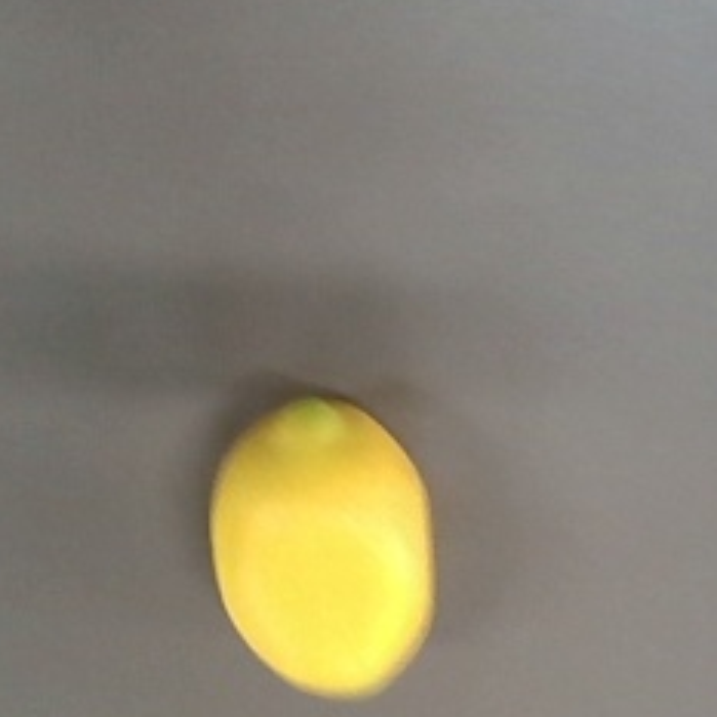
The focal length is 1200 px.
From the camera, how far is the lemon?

0.324m.

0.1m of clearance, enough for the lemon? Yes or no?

Yes.

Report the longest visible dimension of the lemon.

0.086m.

